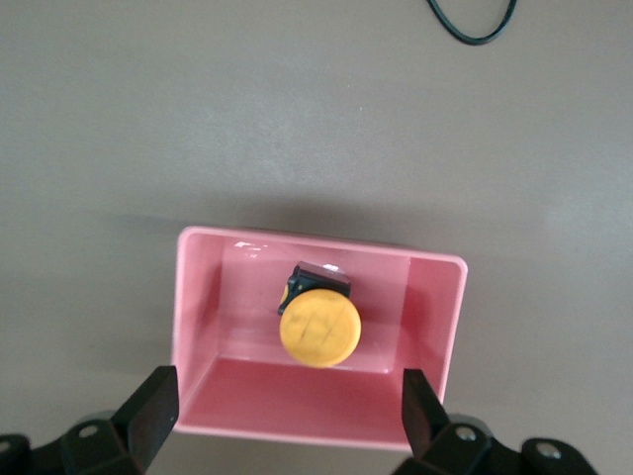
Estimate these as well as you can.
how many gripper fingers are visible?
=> Two
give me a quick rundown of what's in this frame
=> A pink rectangular bin sits on a plain grey surface, holding an object with a round yellow top and a black part behind it. Two black gripper fingers reach in from the bottom corners. A piece of dark cable loops in at the top right.
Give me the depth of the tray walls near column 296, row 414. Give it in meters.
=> around 0.226 meters
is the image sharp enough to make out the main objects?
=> Yes, the main objects are clear enough to make out, though the image is a little soft.
